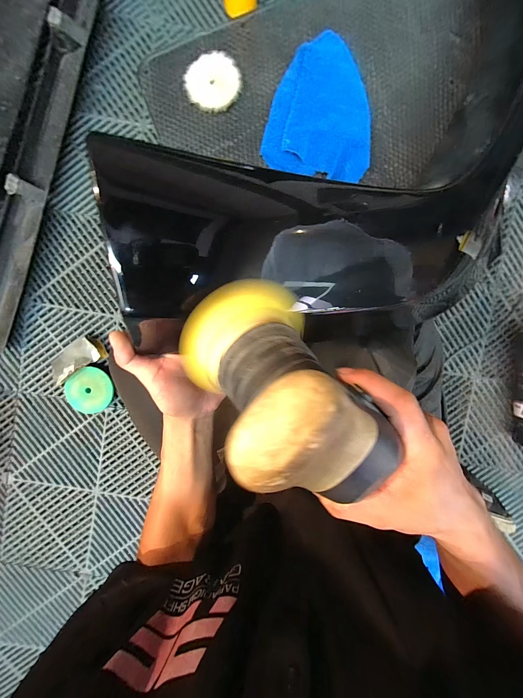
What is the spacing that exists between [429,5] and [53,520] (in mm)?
1332

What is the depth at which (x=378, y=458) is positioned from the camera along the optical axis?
15.1 cm

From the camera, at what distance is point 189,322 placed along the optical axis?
0.192m

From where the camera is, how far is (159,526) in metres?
0.292

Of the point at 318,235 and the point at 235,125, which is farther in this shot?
the point at 235,125

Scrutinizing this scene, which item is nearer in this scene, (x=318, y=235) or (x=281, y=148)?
(x=318, y=235)

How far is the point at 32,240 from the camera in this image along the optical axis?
1.670ft

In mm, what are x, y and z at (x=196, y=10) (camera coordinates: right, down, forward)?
(-128, -669, 497)

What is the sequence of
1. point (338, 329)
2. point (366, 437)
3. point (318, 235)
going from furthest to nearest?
1. point (338, 329)
2. point (318, 235)
3. point (366, 437)

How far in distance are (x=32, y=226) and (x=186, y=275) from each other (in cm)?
37.2

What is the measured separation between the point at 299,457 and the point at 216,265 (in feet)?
1.295

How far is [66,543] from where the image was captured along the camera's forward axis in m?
0.581

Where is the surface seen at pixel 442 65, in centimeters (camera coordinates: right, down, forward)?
(35.6, -55.7, 49.5)

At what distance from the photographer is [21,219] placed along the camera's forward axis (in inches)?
19.62

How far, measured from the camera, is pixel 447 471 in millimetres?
174

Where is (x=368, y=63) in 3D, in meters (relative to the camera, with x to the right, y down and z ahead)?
(0.210, -0.561, 0.496)

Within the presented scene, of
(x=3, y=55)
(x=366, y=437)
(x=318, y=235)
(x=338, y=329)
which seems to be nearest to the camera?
(x=366, y=437)

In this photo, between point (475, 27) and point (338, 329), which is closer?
point (338, 329)

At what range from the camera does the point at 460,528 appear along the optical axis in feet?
0.613

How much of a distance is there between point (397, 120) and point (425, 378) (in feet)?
1.698

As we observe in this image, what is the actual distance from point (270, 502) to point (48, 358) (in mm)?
554

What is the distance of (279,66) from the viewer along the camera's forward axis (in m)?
0.496

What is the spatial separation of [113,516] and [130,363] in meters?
0.560
